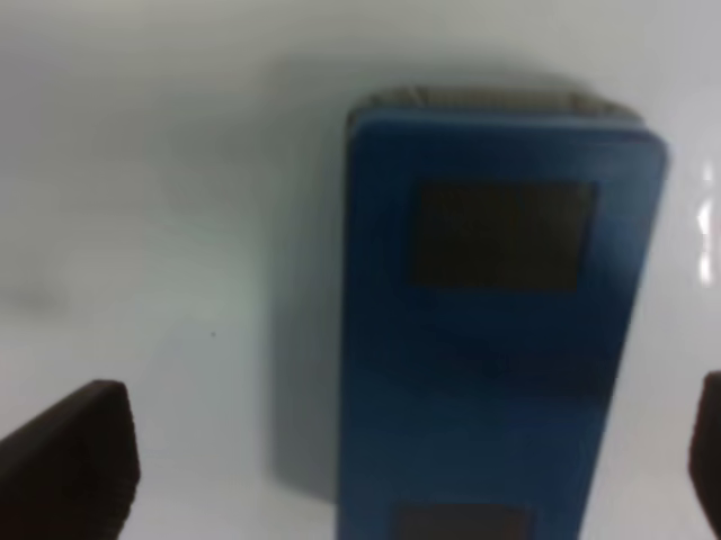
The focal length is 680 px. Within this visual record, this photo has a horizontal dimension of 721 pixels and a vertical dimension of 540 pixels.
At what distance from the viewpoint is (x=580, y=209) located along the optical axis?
0.410 ft

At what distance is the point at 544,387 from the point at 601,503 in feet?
0.166

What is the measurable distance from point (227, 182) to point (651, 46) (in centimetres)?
9.0

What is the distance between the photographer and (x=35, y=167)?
0.144 metres

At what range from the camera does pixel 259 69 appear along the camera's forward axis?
0.457 feet

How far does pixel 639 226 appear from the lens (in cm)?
12.6

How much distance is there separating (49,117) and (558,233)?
4.09 inches

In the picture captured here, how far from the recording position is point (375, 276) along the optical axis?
130 millimetres

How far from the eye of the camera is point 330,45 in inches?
5.42

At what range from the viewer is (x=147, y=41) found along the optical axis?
13.8cm

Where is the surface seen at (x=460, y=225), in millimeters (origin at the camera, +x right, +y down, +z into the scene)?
(18, -7, 126)

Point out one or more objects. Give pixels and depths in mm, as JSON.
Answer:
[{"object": "eraser", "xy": [496, 339], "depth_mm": 134}]

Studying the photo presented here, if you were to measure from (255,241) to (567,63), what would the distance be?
2.93 inches

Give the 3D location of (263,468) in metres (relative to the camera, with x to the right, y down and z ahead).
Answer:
(-0.023, 0.049, 0.167)

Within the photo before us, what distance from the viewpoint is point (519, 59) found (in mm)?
137
